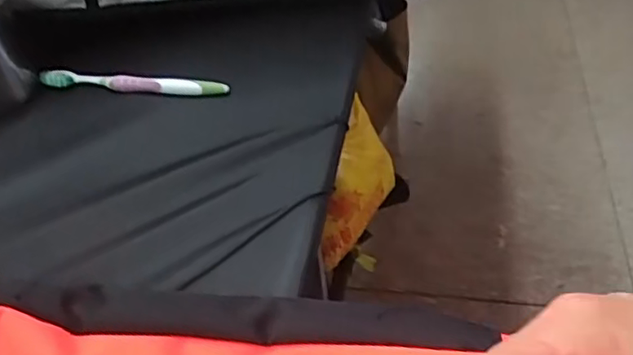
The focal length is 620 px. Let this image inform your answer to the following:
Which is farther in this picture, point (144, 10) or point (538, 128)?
point (538, 128)

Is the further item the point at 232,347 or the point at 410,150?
the point at 410,150

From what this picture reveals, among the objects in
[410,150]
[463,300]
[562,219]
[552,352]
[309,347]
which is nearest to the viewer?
[552,352]

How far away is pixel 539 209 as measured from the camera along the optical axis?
1438mm

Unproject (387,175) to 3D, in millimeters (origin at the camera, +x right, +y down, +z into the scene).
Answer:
(101, -3, 887)

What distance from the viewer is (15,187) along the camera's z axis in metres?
0.511

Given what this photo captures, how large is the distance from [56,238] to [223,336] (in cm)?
19.4

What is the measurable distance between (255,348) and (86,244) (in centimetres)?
18.6

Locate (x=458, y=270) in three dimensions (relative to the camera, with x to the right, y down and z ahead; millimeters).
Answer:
(304, 200, 1327)

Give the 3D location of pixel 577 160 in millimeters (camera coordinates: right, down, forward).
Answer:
(669, -43, 1583)

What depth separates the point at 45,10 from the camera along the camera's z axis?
23.49 inches

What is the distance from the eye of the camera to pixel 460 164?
1.550 metres

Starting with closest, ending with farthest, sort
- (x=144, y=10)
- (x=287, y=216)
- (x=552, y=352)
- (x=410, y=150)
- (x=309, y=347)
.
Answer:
(x=552, y=352)
(x=309, y=347)
(x=287, y=216)
(x=144, y=10)
(x=410, y=150)

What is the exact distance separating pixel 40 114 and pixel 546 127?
1382 mm

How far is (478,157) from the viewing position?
1.526 meters

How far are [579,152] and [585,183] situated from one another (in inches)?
4.76

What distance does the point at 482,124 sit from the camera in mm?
1592

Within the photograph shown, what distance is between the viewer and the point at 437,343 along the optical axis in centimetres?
31.6

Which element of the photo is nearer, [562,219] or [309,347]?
[309,347]

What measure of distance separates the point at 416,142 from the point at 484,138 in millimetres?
170

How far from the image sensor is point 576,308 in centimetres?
21.4

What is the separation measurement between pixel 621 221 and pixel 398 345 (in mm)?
1239

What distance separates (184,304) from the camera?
34.3 centimetres
